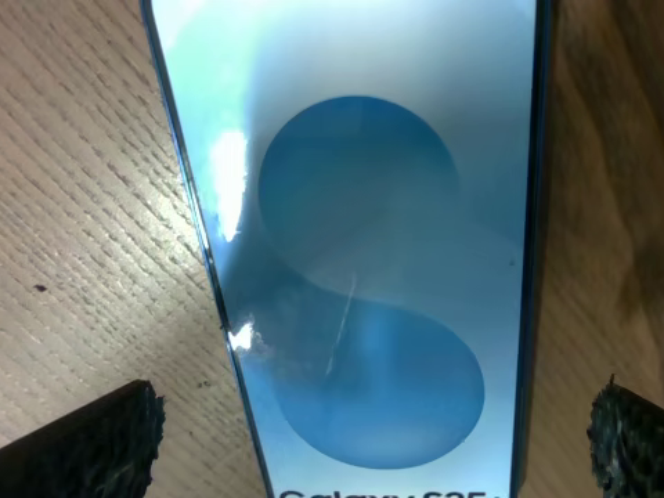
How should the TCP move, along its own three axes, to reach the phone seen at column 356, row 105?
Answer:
4 mm left, then 58 mm up, then 24 mm forward.
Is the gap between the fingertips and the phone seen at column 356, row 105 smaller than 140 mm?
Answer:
Yes.
